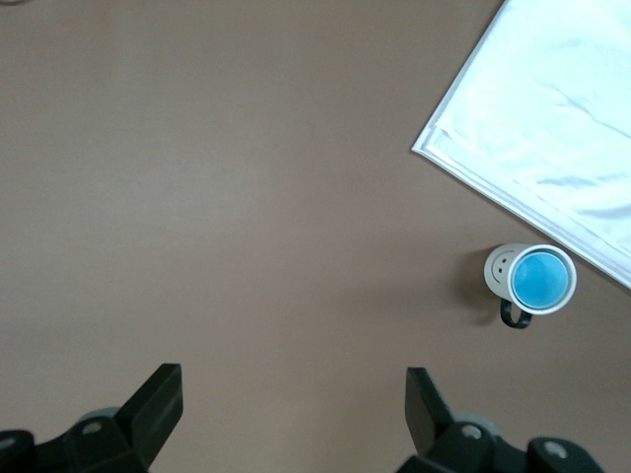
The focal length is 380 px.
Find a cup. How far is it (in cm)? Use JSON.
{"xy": [533, 276], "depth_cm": 54.2}
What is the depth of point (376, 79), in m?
0.583
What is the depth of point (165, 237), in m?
0.590
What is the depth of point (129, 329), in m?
0.595
